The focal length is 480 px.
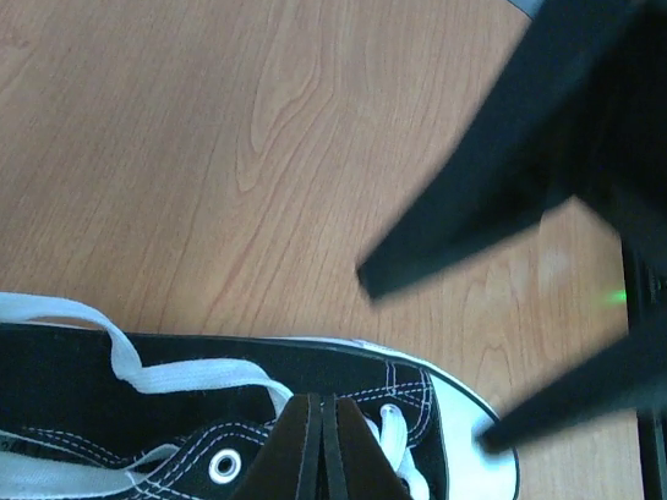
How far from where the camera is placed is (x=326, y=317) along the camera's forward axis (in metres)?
0.246

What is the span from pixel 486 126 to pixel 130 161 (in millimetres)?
176

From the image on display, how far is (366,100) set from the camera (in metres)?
0.315

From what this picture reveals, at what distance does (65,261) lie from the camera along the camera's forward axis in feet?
0.635

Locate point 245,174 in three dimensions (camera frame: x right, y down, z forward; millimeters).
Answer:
(-46, -40, 251)

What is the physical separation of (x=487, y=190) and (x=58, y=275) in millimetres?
170

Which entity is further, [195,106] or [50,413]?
[195,106]

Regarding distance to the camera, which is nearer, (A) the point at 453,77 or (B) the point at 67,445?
(B) the point at 67,445

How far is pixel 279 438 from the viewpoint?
0.074 m

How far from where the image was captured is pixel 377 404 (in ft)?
0.663

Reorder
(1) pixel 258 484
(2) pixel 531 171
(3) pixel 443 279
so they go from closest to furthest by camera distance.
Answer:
(1) pixel 258 484 < (2) pixel 531 171 < (3) pixel 443 279

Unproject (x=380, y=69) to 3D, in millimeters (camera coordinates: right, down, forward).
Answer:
(32, -125, 333)

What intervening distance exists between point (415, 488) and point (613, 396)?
117 mm

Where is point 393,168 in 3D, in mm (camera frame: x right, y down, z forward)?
(38, -52, 306)

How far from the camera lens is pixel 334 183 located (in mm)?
278

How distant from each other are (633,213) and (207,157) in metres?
0.187

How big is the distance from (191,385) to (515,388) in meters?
0.217

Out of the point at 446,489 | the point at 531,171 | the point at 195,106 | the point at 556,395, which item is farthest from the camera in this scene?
the point at 195,106

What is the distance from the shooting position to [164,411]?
15.6 centimetres

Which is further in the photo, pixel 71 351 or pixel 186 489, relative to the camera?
pixel 71 351

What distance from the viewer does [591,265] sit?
1.242ft

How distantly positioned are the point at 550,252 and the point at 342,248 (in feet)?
0.592

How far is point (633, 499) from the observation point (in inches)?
12.28
